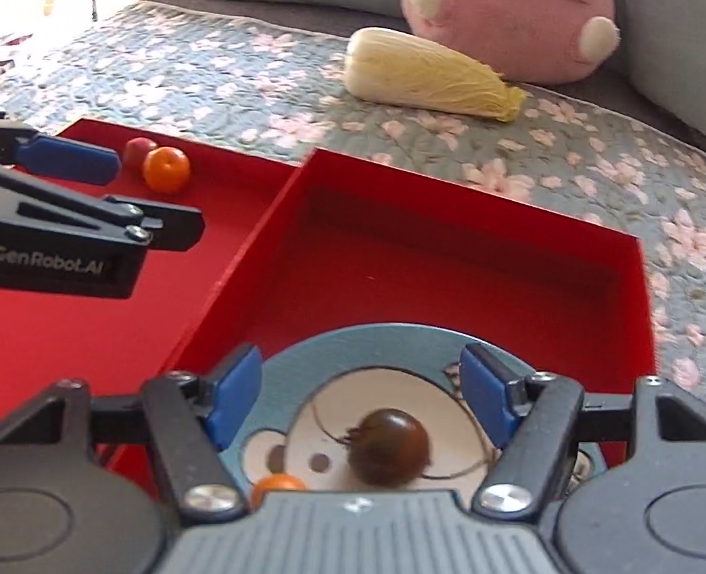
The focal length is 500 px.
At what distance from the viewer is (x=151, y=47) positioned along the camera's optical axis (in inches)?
23.29

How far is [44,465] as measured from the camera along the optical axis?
59mm

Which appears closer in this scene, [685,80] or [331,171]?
[331,171]

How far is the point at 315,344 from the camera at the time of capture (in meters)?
0.262

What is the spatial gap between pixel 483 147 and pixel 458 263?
0.178 metres

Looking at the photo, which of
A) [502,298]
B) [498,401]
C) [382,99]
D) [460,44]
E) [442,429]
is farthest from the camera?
[460,44]

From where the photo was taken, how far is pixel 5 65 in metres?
0.934

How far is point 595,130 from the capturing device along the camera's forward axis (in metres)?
0.525

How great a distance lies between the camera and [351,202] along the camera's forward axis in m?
0.344

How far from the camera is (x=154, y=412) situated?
0.080 m

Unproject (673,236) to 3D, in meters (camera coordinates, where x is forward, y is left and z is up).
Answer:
(0.392, -0.293, 0.039)

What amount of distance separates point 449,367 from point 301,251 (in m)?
0.134

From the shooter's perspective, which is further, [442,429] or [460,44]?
[460,44]

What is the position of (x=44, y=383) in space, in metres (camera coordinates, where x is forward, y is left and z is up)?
(0.258, 0.185, -0.063)

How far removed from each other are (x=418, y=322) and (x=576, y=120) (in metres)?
0.385

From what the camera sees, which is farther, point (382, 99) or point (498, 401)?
point (382, 99)

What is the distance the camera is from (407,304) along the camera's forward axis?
0.325 metres

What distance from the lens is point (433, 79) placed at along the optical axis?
1.586 ft

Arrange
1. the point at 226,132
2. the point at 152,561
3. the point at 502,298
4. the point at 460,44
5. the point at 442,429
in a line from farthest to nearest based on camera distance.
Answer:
1. the point at 460,44
2. the point at 226,132
3. the point at 502,298
4. the point at 442,429
5. the point at 152,561

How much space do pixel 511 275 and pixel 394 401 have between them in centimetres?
13.4

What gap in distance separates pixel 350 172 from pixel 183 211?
154 mm

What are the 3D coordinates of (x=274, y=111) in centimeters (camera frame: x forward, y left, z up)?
(49.2, 8.2, 17.9)

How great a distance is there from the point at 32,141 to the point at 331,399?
0.195 meters
